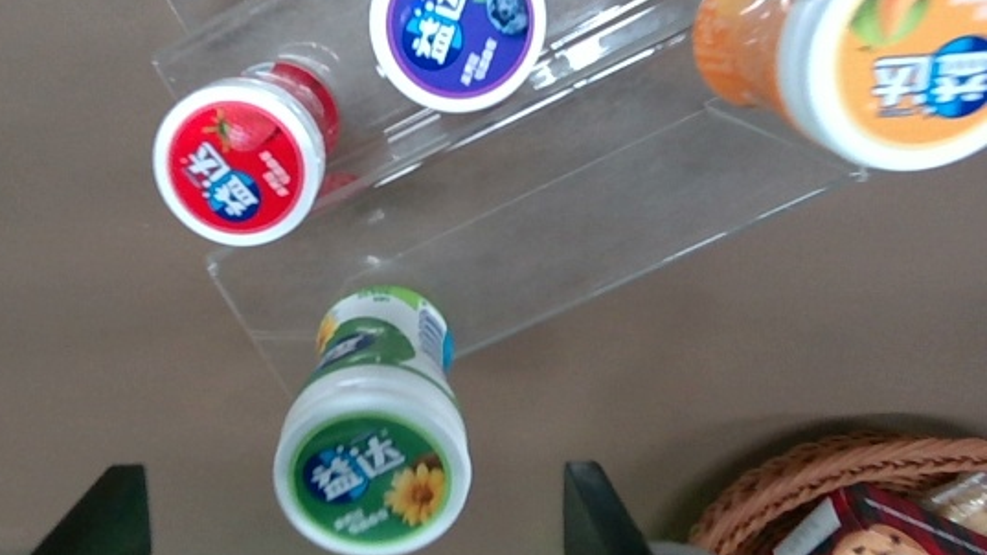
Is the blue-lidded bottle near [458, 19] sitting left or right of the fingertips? Right
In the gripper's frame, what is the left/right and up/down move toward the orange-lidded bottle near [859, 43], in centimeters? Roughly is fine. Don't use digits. Right: eleven centimetres and up: nine centimetres
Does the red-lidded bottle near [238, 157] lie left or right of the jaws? Left
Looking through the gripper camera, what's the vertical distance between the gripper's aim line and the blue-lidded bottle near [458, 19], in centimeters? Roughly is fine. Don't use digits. Up: eleven centimetres
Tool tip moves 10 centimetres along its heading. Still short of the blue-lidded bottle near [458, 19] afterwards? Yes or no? No
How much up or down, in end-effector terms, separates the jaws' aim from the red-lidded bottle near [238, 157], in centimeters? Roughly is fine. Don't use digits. Up: seven centimetres
